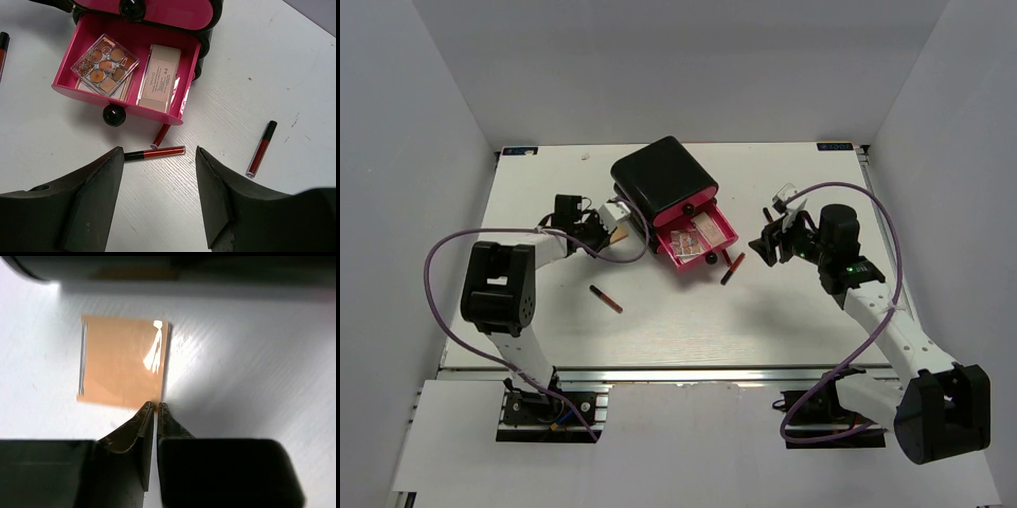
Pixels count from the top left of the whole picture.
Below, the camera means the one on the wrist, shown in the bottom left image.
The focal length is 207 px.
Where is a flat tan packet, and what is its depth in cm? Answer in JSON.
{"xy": [123, 360], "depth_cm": 16.1}
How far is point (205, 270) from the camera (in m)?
0.12
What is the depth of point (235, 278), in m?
0.13
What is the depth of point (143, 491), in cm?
6.9
